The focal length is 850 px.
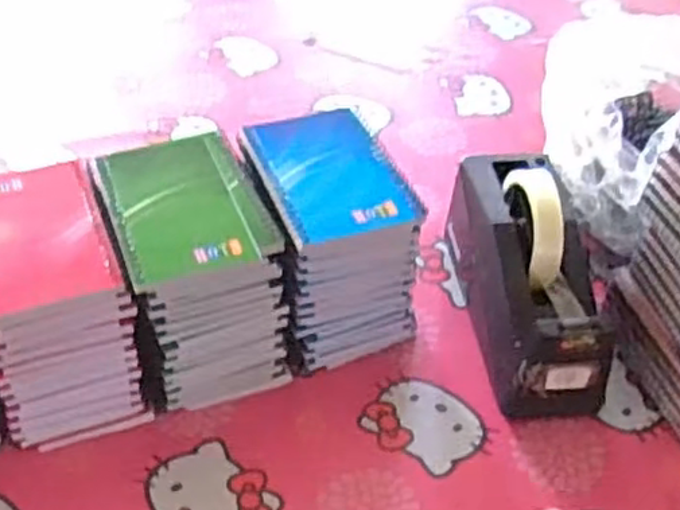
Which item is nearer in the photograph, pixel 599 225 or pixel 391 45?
pixel 599 225

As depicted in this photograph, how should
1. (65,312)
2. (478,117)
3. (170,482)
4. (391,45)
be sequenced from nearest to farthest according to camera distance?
1. (65,312)
2. (170,482)
3. (478,117)
4. (391,45)

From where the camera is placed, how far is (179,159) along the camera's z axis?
0.600 metres

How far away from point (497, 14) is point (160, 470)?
72.3cm

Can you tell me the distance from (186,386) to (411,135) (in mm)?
396

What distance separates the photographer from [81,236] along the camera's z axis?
0.537 metres

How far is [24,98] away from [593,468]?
65.0 cm

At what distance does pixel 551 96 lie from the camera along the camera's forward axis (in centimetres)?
71.7

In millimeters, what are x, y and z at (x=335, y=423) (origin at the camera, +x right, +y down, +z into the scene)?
(-3, 122, 610)

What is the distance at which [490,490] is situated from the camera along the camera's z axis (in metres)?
0.579

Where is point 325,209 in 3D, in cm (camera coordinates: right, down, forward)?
(-1.0, -3.0, 56.9)

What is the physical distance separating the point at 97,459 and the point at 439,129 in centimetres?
48.8

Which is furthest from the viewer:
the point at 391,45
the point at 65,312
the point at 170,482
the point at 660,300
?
the point at 391,45

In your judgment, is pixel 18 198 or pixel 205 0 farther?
pixel 205 0

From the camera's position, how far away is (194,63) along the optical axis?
0.943 metres

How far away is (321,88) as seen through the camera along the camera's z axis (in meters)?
0.922

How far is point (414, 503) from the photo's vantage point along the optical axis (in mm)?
567

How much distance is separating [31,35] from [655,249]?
0.726 metres

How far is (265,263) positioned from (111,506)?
0.628 ft

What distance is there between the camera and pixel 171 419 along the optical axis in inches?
23.66

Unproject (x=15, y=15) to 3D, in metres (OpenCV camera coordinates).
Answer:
(-0.384, -0.283, 1.013)

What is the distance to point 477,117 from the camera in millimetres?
900

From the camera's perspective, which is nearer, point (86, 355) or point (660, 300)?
point (86, 355)
